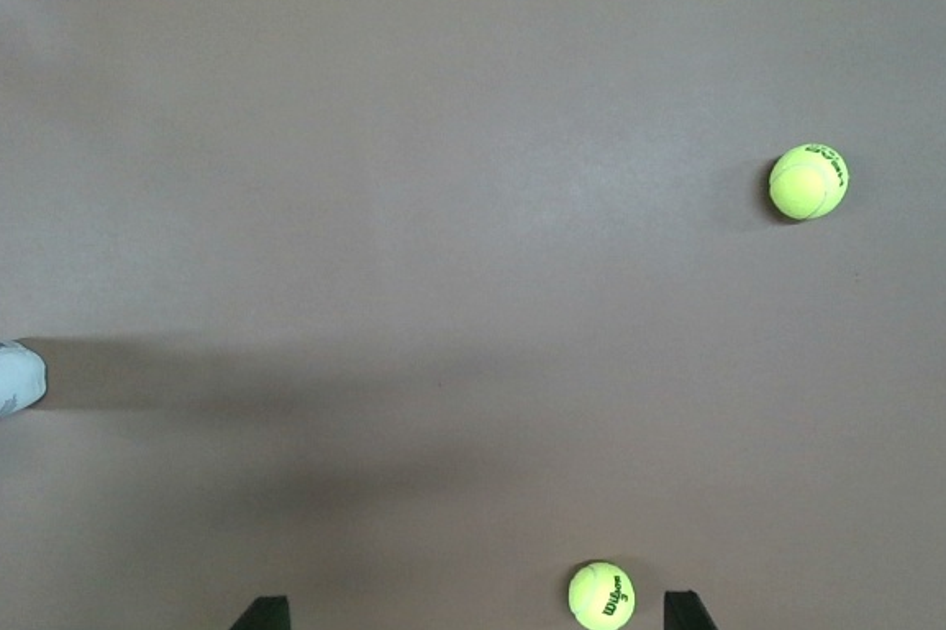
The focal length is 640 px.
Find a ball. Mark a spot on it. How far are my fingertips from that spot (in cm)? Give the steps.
Where the fingertips would meet: pixel (478, 602), depth ≈ 16.4 cm
Ball: pixel (809, 176), depth ≈ 56.6 cm
Ahead = object depth - fingertip depth = 56.6 - 16.4 = 40.2 cm
Right of the fingertips ≈ 27.0 cm
Down from the fingertips ≈ -23.5 cm
Total distance = √(ahead² + right² + down²) = √(40.2² + 27.0² + (-23.5)²) = 53.8 cm
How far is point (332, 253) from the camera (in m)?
0.625
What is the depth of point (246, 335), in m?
0.640
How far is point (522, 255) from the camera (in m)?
0.627
